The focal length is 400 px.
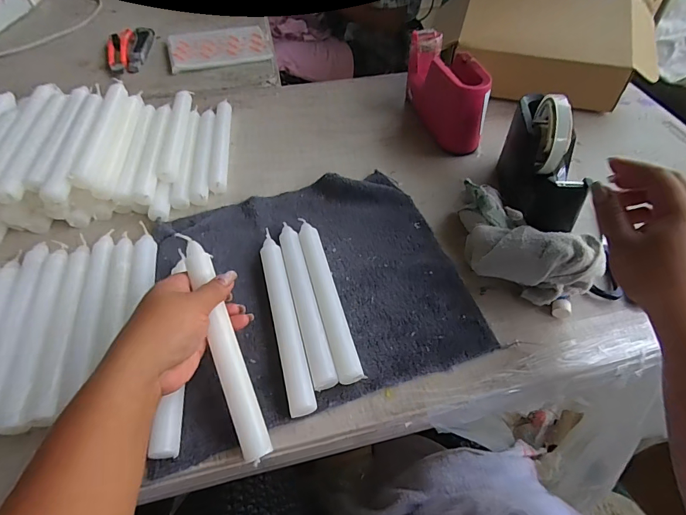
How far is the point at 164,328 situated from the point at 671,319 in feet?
1.186

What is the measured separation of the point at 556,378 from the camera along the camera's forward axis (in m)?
0.361

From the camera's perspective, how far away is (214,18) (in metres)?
0.872

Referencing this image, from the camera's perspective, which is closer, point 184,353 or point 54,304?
point 184,353

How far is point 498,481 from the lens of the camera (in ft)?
1.328

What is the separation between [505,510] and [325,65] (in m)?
1.081

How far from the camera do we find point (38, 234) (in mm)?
504

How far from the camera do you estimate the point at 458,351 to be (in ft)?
1.218

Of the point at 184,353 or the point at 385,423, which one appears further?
the point at 385,423

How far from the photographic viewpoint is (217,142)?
0.584 meters

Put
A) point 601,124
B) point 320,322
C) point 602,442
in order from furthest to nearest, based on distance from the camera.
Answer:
point 601,124 > point 602,442 > point 320,322

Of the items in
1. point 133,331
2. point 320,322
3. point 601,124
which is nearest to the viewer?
point 133,331

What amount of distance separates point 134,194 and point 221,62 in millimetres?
383

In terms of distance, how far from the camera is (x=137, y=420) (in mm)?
271

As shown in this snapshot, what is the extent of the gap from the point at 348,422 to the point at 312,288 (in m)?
0.135

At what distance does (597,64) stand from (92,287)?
73.3 cm

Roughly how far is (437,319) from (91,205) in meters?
0.428

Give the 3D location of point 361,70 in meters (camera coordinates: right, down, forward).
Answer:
(0.054, -0.520, 1.102)

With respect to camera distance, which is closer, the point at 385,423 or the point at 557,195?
the point at 385,423

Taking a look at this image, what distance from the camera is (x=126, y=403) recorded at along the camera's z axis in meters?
0.265

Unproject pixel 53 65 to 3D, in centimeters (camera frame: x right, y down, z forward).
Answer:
(-51.6, -34.4, 75.9)

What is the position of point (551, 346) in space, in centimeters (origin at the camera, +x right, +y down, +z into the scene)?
(20.3, 8.7, 36.8)

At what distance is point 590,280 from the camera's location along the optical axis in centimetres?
37.6
